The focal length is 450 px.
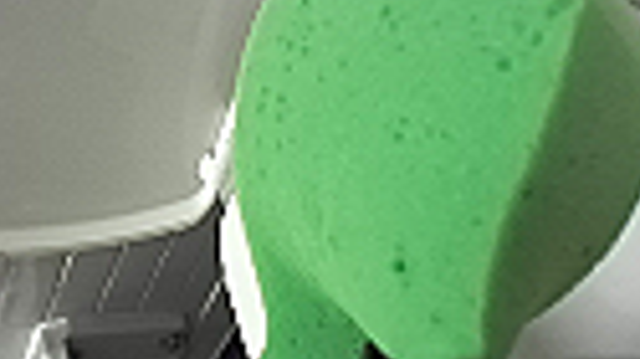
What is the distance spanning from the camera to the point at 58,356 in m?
0.760

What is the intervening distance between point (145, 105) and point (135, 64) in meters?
0.028

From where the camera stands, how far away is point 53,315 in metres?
0.804

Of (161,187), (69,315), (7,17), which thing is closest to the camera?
(7,17)

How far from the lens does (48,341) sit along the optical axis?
0.772 metres

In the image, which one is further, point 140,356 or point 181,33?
point 140,356

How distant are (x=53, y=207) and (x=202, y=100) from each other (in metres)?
0.119

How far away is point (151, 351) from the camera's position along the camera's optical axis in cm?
97.6

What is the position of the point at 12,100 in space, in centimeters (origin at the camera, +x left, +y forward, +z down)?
(17.8, 26.1, -4.6)

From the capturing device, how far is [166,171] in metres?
0.318

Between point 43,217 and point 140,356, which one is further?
point 140,356

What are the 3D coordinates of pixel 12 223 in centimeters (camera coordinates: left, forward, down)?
(19.3, 28.6, 2.7)

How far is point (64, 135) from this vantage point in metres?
0.281

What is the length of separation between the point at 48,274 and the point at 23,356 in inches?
8.03

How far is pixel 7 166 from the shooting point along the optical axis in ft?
0.897

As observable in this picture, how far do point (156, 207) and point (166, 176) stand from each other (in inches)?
0.99

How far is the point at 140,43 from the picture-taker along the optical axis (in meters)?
0.272

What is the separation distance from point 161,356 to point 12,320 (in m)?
0.322

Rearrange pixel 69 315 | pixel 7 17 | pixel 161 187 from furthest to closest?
pixel 69 315 > pixel 161 187 > pixel 7 17

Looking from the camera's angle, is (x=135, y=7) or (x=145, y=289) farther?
(x=145, y=289)

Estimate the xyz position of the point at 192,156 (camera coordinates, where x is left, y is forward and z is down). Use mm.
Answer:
(91, 320, -17)

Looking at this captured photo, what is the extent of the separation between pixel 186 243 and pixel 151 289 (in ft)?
0.410

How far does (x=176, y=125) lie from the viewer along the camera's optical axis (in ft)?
1.003
